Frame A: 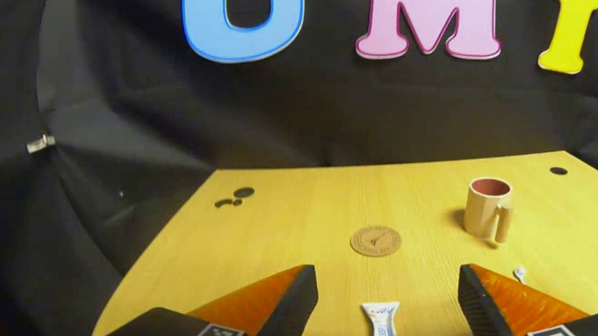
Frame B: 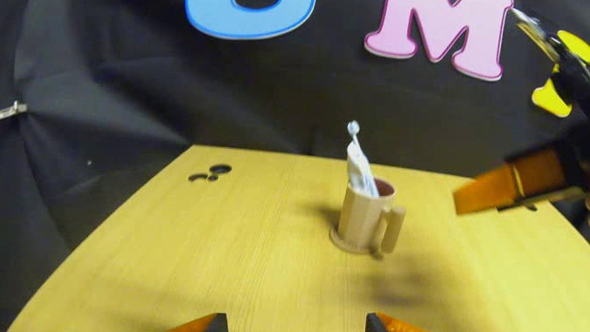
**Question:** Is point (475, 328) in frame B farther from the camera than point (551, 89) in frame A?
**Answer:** No

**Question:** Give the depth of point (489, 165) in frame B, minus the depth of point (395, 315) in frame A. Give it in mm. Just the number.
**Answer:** 344

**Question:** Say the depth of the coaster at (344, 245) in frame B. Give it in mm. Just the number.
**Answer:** 424

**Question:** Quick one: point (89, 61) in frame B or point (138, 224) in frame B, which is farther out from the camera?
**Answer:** point (89, 61) in frame B

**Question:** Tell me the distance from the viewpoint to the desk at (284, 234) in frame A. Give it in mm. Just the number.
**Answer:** 554

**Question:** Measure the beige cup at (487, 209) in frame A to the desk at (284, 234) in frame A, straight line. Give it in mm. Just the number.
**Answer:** 381

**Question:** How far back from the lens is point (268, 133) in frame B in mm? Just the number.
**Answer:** 749

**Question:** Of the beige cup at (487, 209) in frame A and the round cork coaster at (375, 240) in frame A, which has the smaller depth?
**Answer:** beige cup

